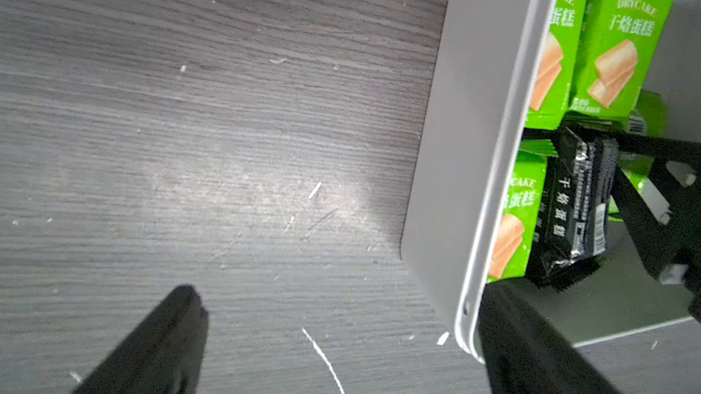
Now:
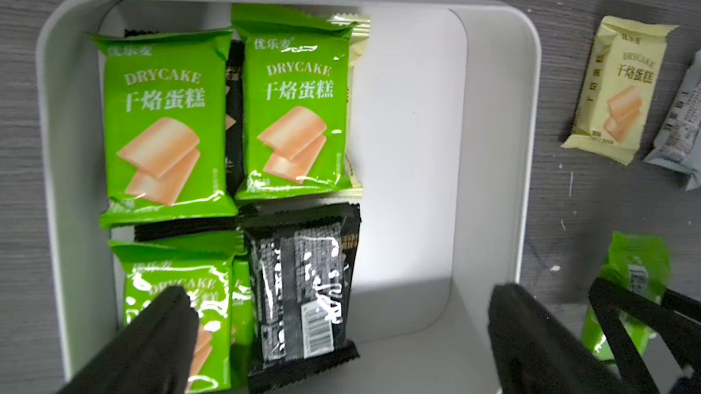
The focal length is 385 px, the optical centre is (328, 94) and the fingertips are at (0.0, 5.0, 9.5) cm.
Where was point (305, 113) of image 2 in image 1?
[629, 47]
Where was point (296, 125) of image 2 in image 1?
[620, 56]
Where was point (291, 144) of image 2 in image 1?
[611, 72]
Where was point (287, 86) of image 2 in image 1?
[625, 20]
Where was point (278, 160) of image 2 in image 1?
[598, 85]
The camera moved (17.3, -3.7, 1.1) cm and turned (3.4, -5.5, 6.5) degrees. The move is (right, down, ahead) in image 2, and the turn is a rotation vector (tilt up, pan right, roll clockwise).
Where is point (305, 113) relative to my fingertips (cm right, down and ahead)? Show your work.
Same point in image 1: (629, 47)
Lens distortion: small
With the camera's turn undone = (629, 47) rotated by (-3.4, 5.5, -6.5) degrees = (684, 29)
Parallax in x = 684 − 305 = 379 px
Pixels from centre = 684 − 328 = 356 px
Depth = (focal length × move right − pixels from centre × move ahead) ÷ parallax = (385 × 17.3 − 356 × 1.1) ÷ 379 = (6660.5 − 391.6) ÷ 379 = 6268.9 ÷ 379 = 16.5 cm
Right of the camera = (x − centre x) × depth ÷ focal length = (305 − 328) × 16.5 ÷ 385 = -1.0 cm
Down from the camera = (y − centre y) × depth ÷ focal length = (113 − 94) × 16.5 ÷ 385 = 0.8 cm
From the fingertips = (right, down, depth) − fingertips = (-1.0, 0.8, 16.5) − (0.0, 5.0, 9.5) = (-1.0, -4.2, 7.0) cm
Between the fingers? no
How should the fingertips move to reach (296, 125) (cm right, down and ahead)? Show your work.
Same point in image 1: (620, 56)
Lens distortion: small
With the camera's turn undone = (620, 56) rotated by (-3.4, 5.5, -6.5) degrees = (675, 39)
Parallax in x = 675 − 296 = 379 px
Pixels from centre = 675 − 328 = 347 px
Depth = (focal length × move right − pixels from centre × move ahead) ÷ parallax = (385 × 17.3 − 347 × 1.1) ÷ 379 = (6660.5 − 381.7) ÷ 379 = 6278.8 ÷ 379 = 16.6 cm
Right of the camera = (x − centre x) × depth ÷ focal length = (296 − 328) × 16.6 ÷ 385 = -1.4 cm
Down from the camera = (y − centre y) × depth ÷ focal length = (125 − 94) × 16.6 ÷ 385 = 1.3 cm
From the fingertips = (right, down, depth) − fingertips = (-1.4, 1.3, 16.6) − (0.0, 5.0, 9.5) = (-1.4, -3.7, 7.1) cm
Between the fingers? no
